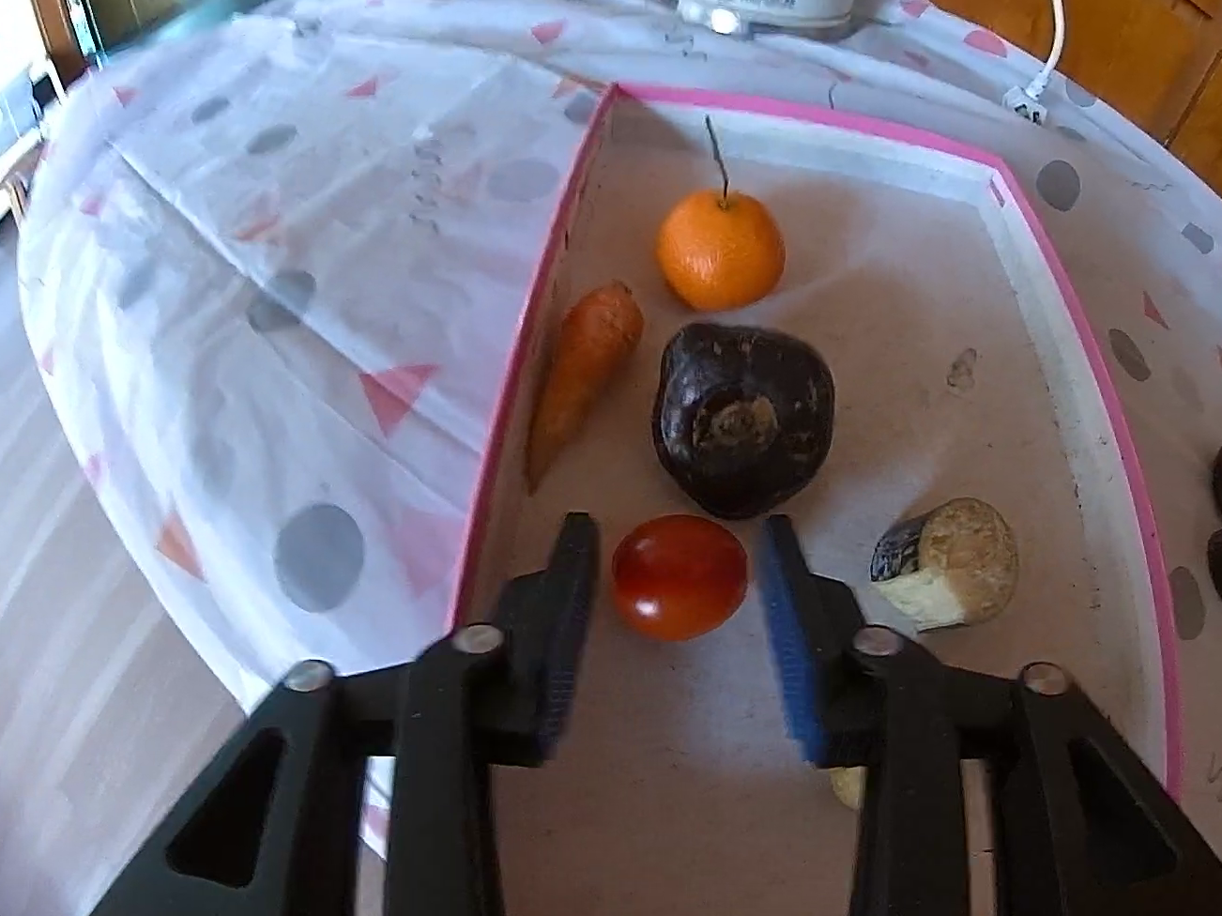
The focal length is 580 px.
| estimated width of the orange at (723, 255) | 3.8 centimetres |
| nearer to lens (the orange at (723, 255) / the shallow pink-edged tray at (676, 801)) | The shallow pink-edged tray |
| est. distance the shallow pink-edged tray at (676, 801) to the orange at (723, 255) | 14.9 centimetres |
